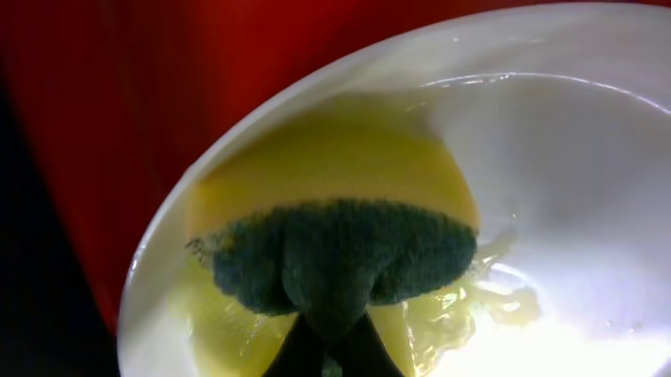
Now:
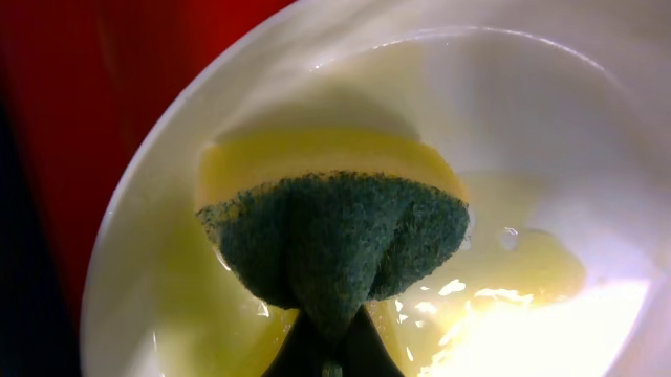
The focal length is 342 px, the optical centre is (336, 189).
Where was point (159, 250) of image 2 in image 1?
[181, 277]
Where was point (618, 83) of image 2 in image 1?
out of view
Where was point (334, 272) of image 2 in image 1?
moved
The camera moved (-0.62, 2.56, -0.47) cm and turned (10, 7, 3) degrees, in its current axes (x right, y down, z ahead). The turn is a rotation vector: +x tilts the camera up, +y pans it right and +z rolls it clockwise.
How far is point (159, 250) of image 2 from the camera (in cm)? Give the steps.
Match in image 1: (181, 277)
Lens distortion: small
Corrected for the turn = (181, 277) rotated by (-10, -7, -3) degrees = (122, 364)
Shift in y = 364 - 250 = 114 px
Pixels from centre = 364 - 189 = 175 px
Depth = (focal length · move down - pixels from centre · move ahead) / shift = (342 · 2.56 - 175 · (-0.47)) / 114 = (875.52 - (-82.25)) / 114 = 957.77 / 114 = 8.4 cm
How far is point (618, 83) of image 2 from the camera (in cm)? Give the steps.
Match in image 1: out of view, so can't triangulate
Depth ≈ 9.1 cm
